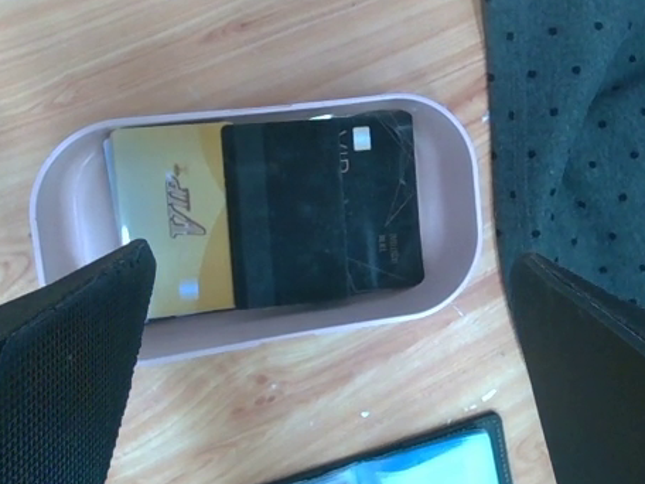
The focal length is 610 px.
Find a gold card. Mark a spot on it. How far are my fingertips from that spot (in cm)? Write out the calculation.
Where the fingertips would meet: at (331, 253), depth: about 14.9 cm
Gold card: at (167, 157), depth: about 27.3 cm
Ahead = object depth - fingertip depth = 27.3 - 14.9 = 12.4 cm
Right of the fingertips: about -7.4 cm
Down from the fingertips: about -2.7 cm
Distance = sqrt(ahead^2 + right^2 + down^2) = sqrt(12.4^2 + (-7.4)^2 + (-2.7)^2) = 14.7 cm
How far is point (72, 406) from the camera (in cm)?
10.4
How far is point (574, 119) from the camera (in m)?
0.303
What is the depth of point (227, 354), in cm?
30.1
